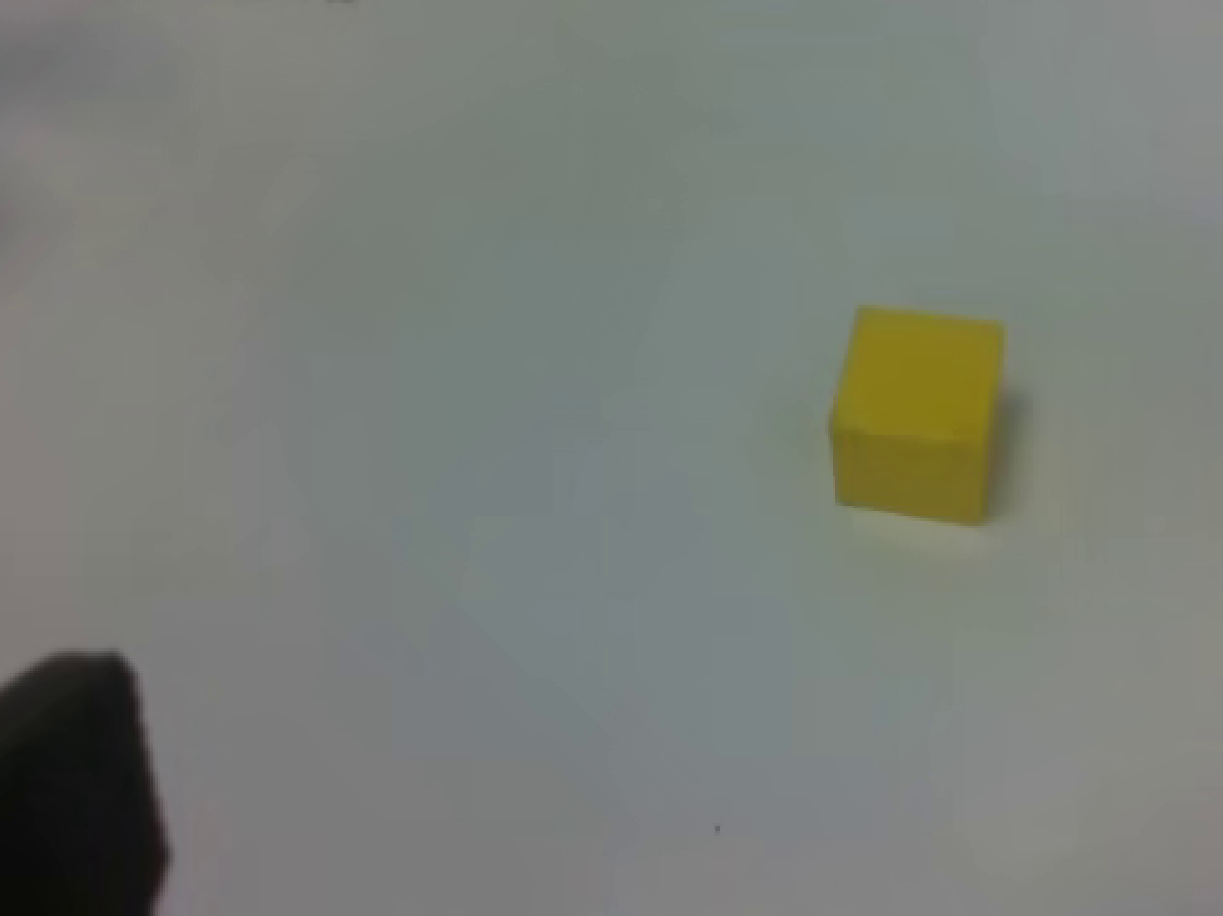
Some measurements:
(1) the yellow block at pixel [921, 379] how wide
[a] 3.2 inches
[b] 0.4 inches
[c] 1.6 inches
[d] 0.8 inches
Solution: c
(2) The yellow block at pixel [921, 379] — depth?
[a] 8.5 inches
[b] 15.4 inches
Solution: b
